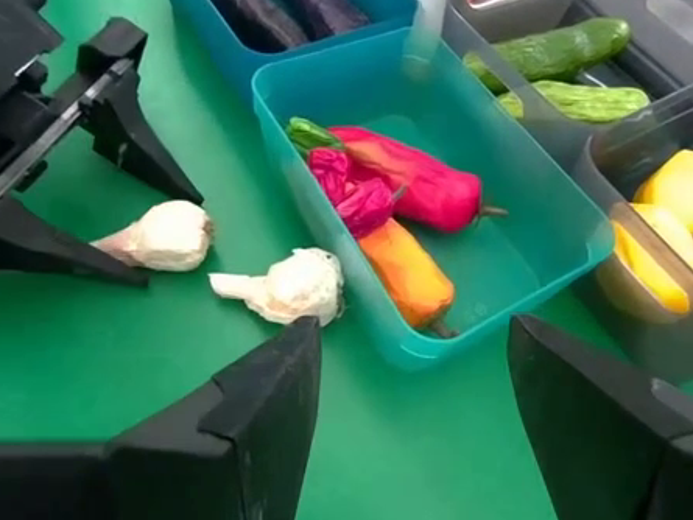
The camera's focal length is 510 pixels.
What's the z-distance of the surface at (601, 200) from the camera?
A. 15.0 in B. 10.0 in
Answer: B. 10.0 in
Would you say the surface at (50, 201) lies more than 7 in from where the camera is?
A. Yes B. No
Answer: A. Yes
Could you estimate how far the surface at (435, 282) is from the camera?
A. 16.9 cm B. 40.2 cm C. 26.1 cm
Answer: C. 26.1 cm
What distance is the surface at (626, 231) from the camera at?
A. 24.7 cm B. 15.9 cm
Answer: A. 24.7 cm
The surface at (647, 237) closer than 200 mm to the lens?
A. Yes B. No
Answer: B. No
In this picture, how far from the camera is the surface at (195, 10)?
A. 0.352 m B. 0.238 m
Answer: A. 0.352 m
